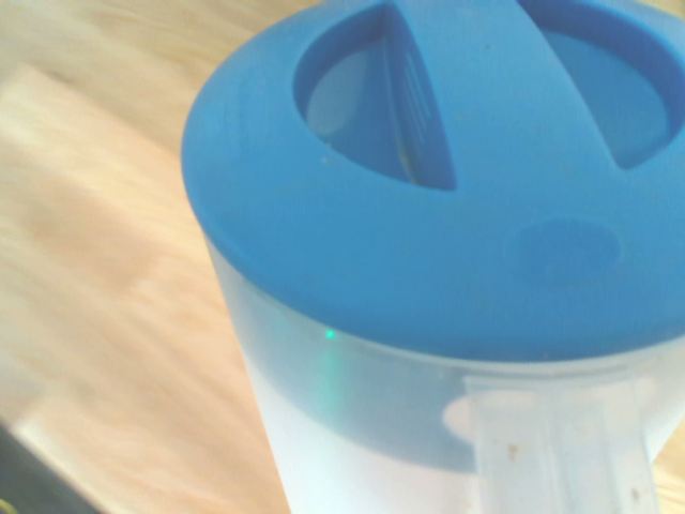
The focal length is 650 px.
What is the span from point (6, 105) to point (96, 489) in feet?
0.943

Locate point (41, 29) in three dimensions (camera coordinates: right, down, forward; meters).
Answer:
(-0.235, -0.172, 0.509)

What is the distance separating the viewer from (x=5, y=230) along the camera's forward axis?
0.451m

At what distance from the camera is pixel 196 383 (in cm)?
40.4

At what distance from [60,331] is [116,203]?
0.303ft

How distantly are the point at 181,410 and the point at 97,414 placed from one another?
0.053 m

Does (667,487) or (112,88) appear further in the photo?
(112,88)

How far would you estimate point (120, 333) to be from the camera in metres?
0.419

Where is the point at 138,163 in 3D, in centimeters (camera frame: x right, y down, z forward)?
(-14.4, -6.2, 45.9)

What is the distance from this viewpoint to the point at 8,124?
481 mm

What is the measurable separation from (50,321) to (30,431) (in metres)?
0.069

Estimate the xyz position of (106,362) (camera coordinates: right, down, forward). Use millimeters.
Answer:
(-150, 71, 414)

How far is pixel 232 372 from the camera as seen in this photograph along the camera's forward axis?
0.405 meters

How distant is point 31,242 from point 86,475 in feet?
0.528

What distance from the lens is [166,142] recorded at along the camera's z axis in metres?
0.462

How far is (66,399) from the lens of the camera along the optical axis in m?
0.410

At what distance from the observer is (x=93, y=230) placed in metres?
0.445

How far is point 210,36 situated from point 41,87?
13.2cm

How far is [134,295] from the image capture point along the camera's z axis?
42.7 centimetres
